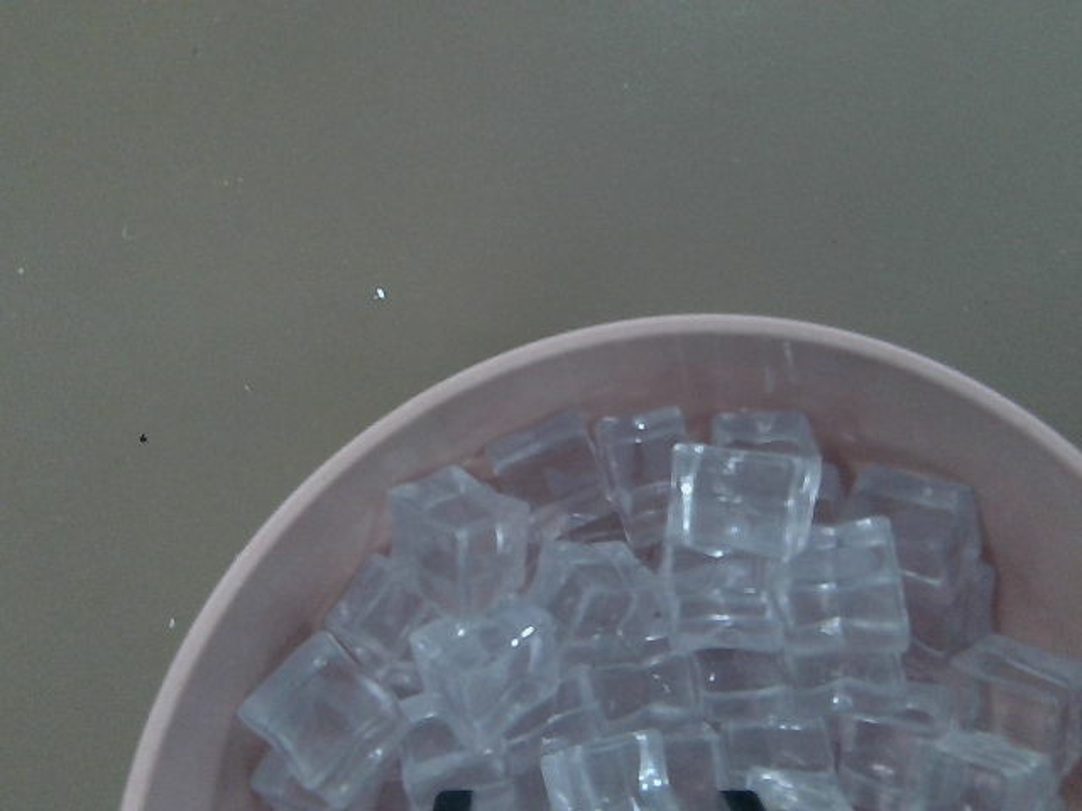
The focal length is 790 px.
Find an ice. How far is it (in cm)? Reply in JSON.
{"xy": [460, 533], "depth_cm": 15.8}
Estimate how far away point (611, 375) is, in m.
0.153
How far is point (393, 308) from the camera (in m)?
0.237
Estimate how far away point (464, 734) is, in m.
0.158
